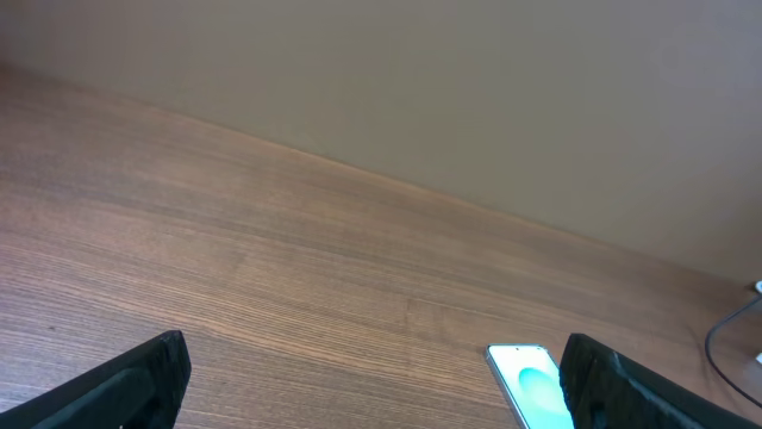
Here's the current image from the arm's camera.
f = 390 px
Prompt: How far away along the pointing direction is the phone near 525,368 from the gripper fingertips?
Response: Approximately 7.1 inches.

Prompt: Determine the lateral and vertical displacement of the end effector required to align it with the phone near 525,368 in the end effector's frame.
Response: Shift 5.2 inches to the right and 8.1 inches down.

